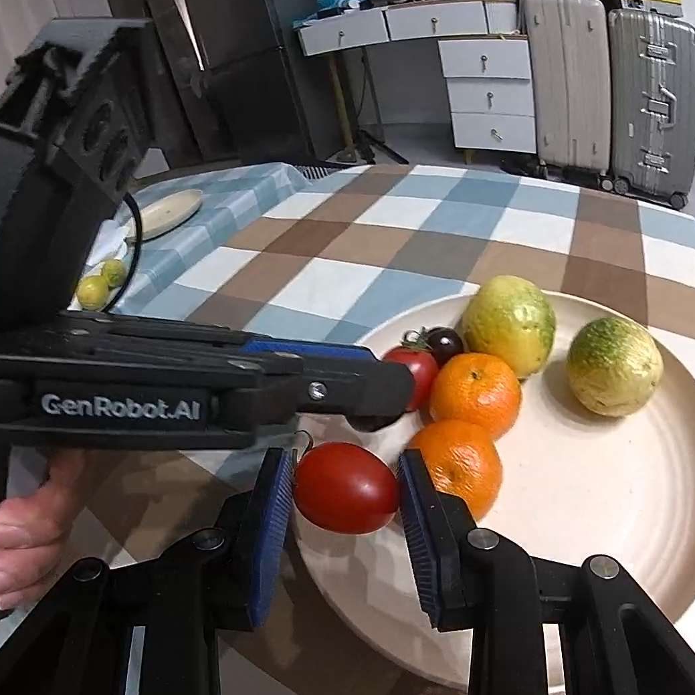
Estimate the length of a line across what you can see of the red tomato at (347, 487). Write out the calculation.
Physical span ~ 2.7 cm
Edges: (343, 533), (351, 443)
Span in the image = sqrt((351 - 343)**2 + (533 - 443)**2) = 90 px
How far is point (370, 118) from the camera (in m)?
1.985
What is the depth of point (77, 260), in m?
0.112
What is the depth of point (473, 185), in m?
0.391
